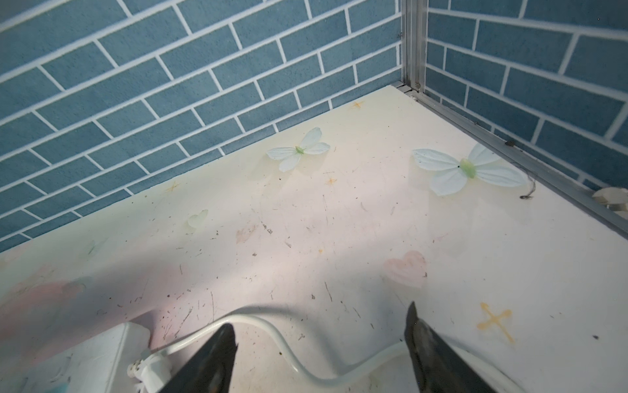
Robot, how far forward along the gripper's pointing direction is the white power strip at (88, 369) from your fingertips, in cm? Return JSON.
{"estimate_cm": 4.8}
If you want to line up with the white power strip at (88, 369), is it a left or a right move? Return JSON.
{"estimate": "left"}
